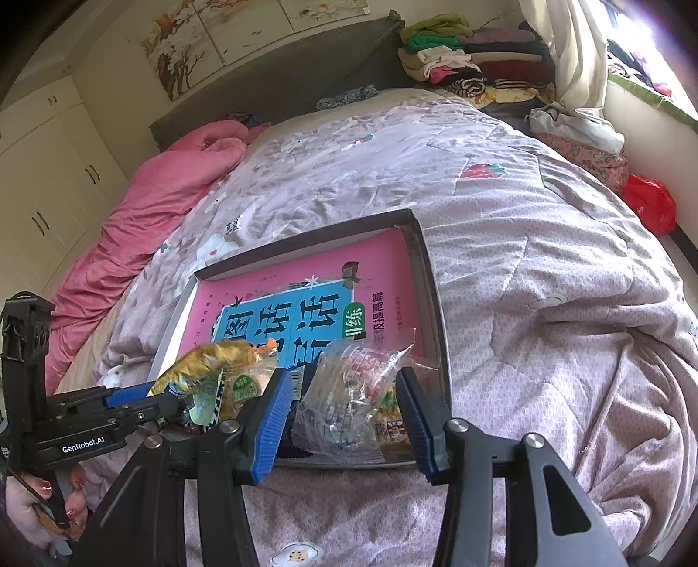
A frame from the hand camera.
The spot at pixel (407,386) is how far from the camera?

10.0 cm

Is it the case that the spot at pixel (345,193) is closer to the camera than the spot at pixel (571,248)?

no

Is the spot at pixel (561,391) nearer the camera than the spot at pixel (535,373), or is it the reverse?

the spot at pixel (561,391)

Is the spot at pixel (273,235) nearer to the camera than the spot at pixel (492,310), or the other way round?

the spot at pixel (492,310)

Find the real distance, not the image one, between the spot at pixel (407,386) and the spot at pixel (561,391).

13.4 cm

